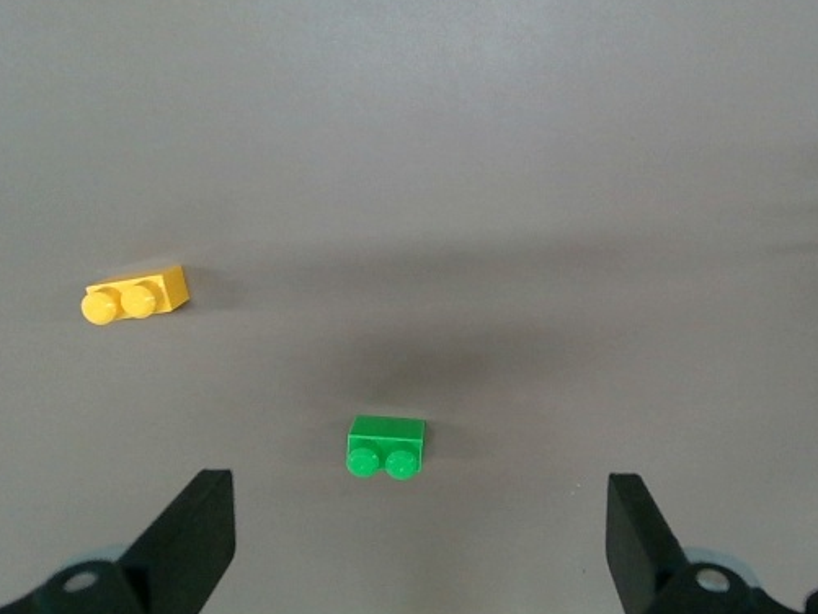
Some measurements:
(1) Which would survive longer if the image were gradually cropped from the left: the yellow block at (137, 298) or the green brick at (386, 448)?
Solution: the green brick
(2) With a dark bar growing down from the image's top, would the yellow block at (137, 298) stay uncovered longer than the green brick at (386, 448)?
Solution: no
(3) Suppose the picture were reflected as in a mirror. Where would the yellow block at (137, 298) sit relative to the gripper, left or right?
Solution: right
